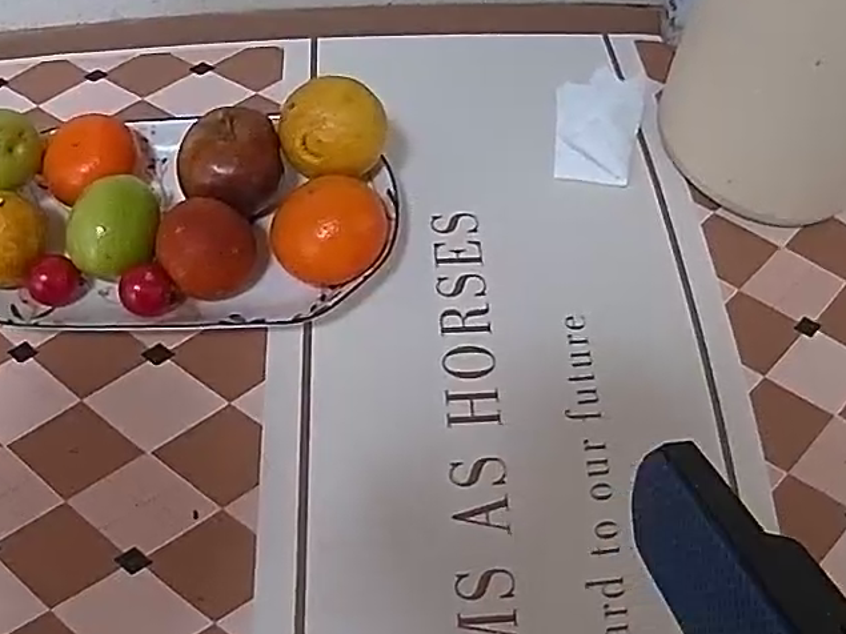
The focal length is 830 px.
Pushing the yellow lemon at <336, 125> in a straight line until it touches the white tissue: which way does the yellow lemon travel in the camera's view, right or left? Right
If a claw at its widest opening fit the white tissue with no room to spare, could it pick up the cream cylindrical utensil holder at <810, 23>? No
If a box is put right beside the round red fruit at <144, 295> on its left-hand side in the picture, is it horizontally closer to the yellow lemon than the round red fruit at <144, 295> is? No
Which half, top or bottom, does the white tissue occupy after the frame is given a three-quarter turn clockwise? Top
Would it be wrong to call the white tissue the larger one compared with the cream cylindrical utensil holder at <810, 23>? Yes
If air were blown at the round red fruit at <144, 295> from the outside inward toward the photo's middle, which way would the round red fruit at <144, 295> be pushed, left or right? Right
